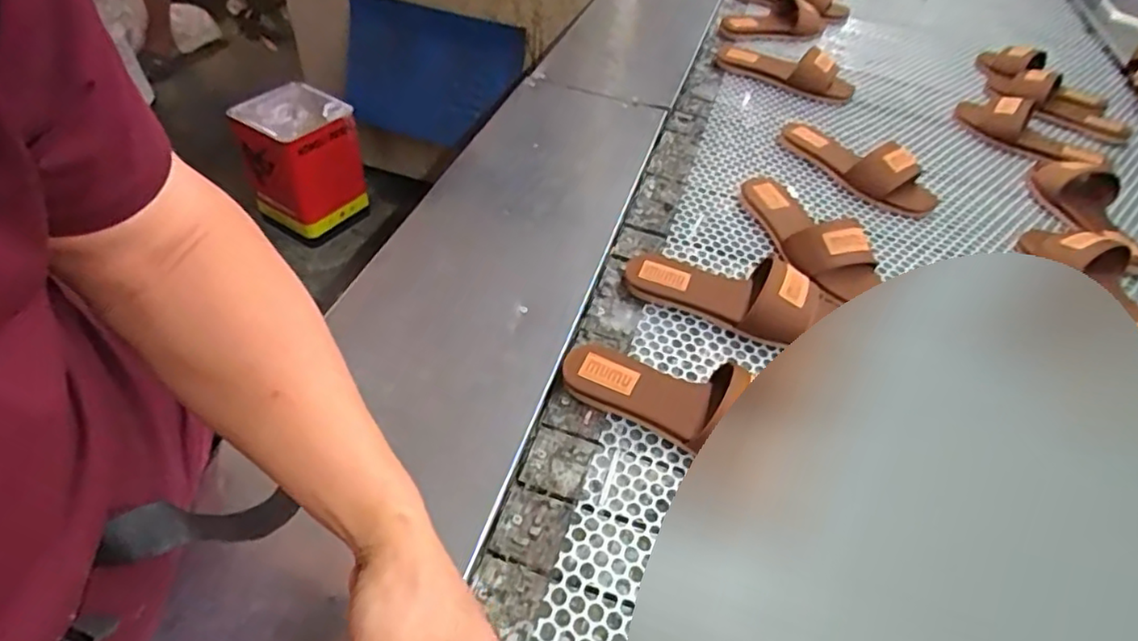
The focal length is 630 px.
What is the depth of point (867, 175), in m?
0.908
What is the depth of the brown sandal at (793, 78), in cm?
112.4
